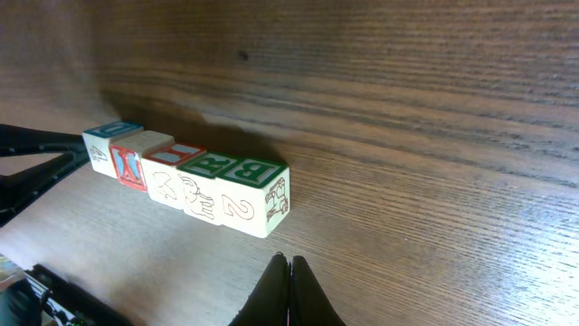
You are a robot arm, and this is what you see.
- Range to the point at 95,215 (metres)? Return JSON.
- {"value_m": 0.322}
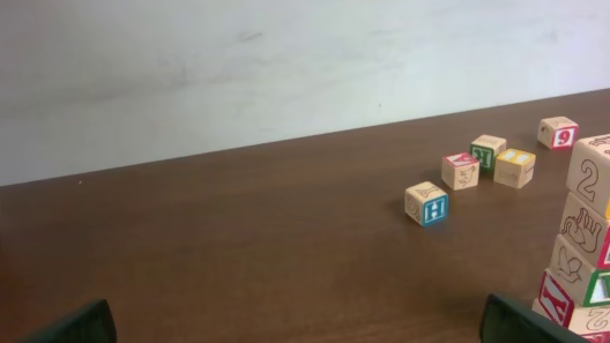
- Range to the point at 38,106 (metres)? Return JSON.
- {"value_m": 0.586}
